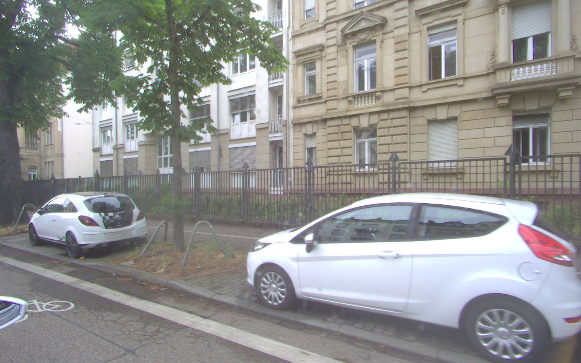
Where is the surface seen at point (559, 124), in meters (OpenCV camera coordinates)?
(9.56, -2.13, 10.58)

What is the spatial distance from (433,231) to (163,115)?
551 cm

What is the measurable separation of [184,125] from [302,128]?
10.1 metres

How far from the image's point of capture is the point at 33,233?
8.41 meters

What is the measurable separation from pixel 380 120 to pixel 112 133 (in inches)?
938

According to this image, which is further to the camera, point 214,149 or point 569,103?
point 214,149

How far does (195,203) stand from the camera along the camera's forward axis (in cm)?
1201

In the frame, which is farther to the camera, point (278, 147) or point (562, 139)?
point (278, 147)

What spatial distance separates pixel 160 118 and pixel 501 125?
12.1m

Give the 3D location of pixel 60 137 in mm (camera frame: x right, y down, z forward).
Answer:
(-24560, -5103, 31652)

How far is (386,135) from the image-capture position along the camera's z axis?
13565 millimetres

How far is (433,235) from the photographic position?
3.69 m

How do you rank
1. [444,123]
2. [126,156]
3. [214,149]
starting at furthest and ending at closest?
[126,156]
[214,149]
[444,123]

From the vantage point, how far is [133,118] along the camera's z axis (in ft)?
80.2

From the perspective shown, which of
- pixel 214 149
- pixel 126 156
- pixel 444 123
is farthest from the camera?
pixel 126 156

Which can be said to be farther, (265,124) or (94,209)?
(265,124)

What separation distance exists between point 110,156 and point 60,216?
21.8 metres

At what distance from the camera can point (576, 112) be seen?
33.9 feet

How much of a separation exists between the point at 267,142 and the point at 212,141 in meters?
4.53

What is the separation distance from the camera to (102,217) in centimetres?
708

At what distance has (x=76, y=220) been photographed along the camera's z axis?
6901 mm

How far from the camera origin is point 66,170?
105 ft

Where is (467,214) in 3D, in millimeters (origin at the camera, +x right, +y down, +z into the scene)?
(1748, 258, 2948)
